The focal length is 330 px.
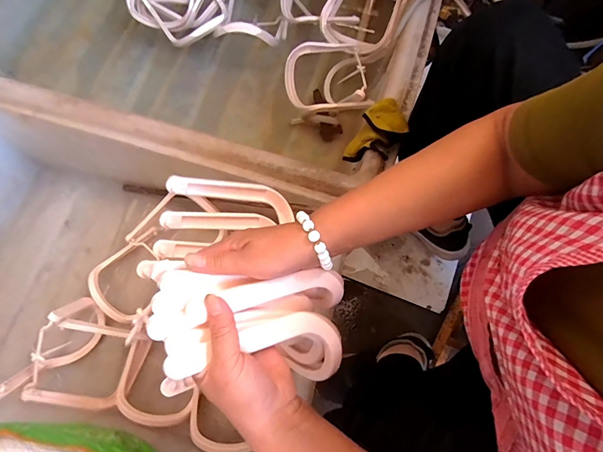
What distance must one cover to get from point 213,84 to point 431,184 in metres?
0.752

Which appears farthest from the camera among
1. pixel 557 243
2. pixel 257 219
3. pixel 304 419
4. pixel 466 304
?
pixel 257 219

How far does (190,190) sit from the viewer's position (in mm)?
447

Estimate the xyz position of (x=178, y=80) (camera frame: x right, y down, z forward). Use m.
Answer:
(-0.324, -0.384, 0.881)

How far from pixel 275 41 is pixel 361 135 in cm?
39.0

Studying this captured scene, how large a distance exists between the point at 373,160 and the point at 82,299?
66.9cm

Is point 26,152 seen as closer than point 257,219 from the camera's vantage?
No

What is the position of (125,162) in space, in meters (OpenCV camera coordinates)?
(-0.388, -0.141, 0.738)

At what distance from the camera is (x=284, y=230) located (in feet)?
1.035

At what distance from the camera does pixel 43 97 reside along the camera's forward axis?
646 millimetres

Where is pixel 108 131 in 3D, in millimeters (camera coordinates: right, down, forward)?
(-366, -178, 633)

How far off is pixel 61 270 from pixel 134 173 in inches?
11.51

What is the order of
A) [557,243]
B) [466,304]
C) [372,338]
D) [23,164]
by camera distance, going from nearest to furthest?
[557,243] < [466,304] < [372,338] < [23,164]

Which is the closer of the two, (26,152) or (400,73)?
(400,73)

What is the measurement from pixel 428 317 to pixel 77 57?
1.110 m

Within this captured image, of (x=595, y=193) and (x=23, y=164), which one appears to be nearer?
(x=595, y=193)

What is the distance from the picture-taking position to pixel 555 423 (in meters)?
0.218

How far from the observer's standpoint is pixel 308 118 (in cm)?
81.1

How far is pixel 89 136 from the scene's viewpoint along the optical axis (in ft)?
2.144

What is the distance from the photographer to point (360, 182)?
58.8cm

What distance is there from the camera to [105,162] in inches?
30.36

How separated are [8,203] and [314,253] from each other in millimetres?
890

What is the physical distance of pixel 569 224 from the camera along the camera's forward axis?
0.212 m
